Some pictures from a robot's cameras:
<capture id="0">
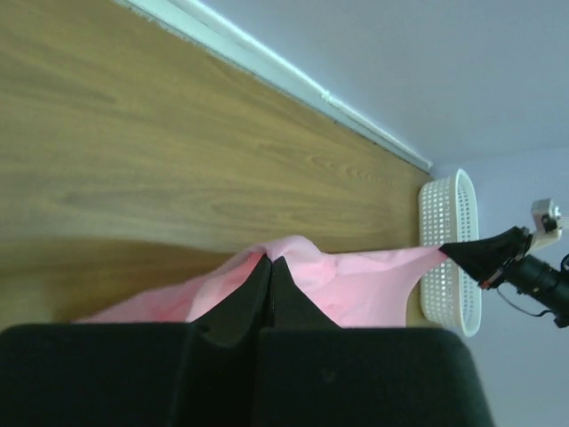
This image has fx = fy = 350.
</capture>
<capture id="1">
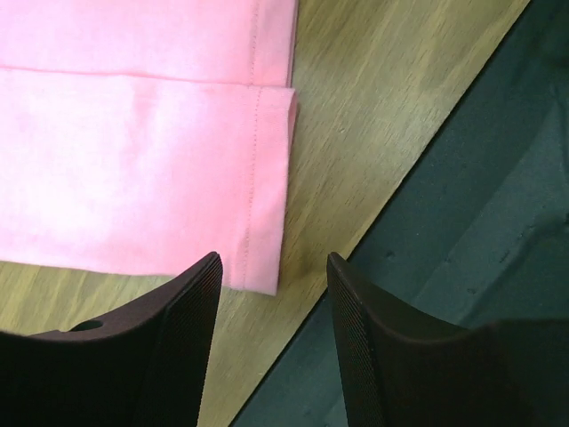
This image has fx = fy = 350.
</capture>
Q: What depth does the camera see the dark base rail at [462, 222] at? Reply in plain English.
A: It's roughly 170 mm from the lens.
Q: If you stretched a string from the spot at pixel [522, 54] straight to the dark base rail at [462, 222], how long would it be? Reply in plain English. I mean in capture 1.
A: Roughly 81 mm.
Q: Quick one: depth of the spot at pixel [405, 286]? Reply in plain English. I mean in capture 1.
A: Close to 177 mm.
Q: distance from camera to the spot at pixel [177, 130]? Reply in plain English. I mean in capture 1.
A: I'd say 176 mm.
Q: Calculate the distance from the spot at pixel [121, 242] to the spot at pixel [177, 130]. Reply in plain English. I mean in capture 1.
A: About 67 mm.
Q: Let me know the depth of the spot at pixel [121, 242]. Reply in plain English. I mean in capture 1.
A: Roughly 187 mm.
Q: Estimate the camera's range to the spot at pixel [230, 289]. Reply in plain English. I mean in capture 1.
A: The camera is 186 mm from the spot at pixel [230, 289].
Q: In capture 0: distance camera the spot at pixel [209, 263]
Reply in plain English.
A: About 298 mm.
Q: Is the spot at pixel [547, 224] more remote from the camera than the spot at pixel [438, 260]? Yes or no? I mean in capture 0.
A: No
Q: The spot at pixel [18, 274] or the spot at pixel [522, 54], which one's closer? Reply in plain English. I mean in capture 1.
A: The spot at pixel [522, 54], it seems.
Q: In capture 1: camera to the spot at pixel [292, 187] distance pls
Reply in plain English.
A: That's 175 mm.
